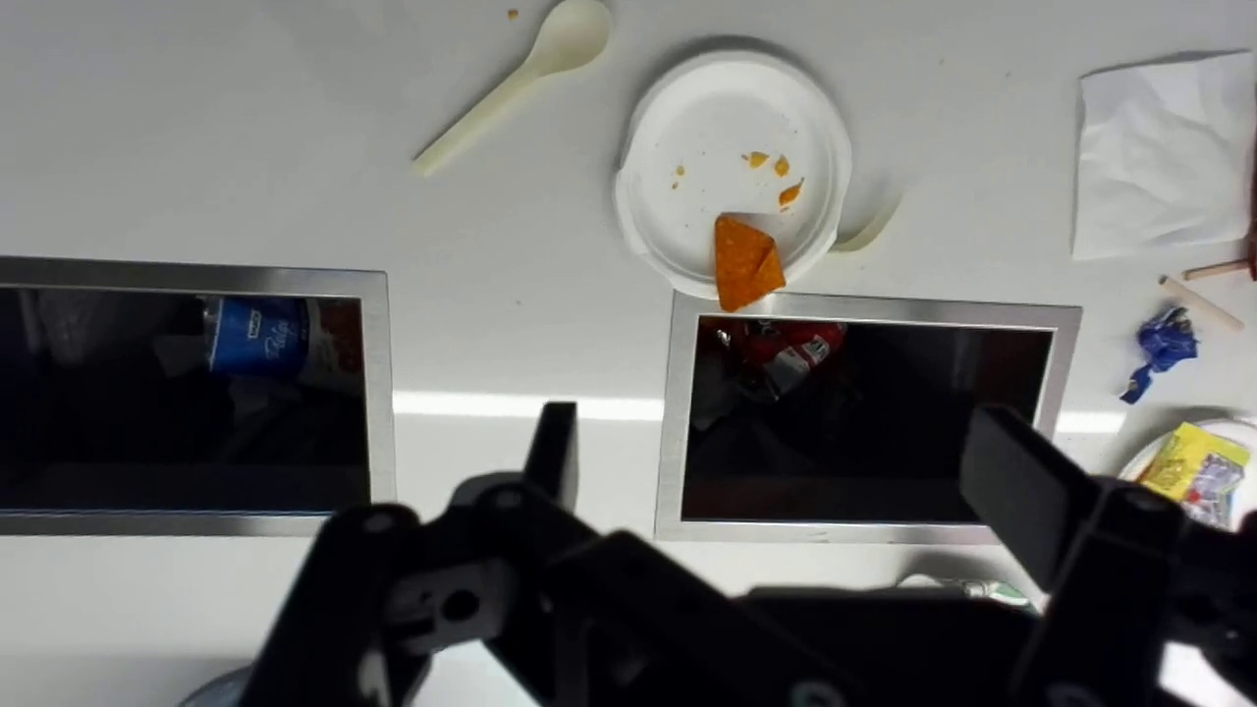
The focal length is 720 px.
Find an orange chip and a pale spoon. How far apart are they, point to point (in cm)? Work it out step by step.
Orange chip: at (746, 264), depth ≈ 45.7 cm
Pale spoon: at (490, 102), depth ≈ 42.7 cm
Offset across the image ≈ 18.2 cm
Depth offset = 45.7 − 42.7 = 3.0 cm
Distance = √(offset across the image² + depth offset²) = √(18.2² + 3.0²) = 18.4 cm
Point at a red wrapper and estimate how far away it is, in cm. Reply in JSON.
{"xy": [795, 354], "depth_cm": 73.6}
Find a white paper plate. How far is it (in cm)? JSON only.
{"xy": [678, 119], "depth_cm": 44.2}
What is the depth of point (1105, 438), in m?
0.526
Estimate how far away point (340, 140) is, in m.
0.429
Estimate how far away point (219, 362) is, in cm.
64.9
